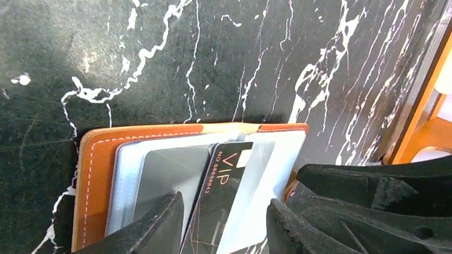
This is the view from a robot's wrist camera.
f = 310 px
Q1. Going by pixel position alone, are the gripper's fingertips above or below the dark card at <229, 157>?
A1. below

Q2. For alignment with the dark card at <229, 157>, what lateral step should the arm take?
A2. right 0.3 cm

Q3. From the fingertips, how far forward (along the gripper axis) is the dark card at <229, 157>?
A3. ~2.5 cm

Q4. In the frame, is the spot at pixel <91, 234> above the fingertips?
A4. no

